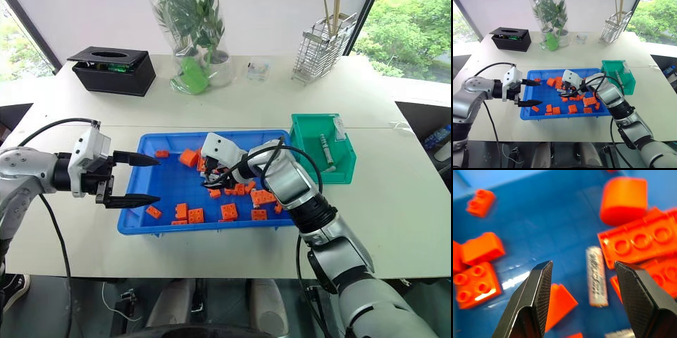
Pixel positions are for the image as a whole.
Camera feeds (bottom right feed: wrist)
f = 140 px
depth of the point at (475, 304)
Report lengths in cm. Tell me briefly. In this image, the depth of the point at (475, 304) is roughly 12.3 centimetres.
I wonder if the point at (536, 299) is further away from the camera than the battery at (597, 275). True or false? false
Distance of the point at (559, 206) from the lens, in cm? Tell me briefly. The point at (559, 206) is at a depth of 15.5 centimetres.
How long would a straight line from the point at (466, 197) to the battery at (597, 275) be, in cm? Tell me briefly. From the point at (466, 197) to the battery at (597, 275) it is 17.9 centimetres.
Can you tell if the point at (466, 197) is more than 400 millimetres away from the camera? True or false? false
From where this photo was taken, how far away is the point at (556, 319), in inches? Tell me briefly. The depth of the point at (556, 319) is 4.1 inches.
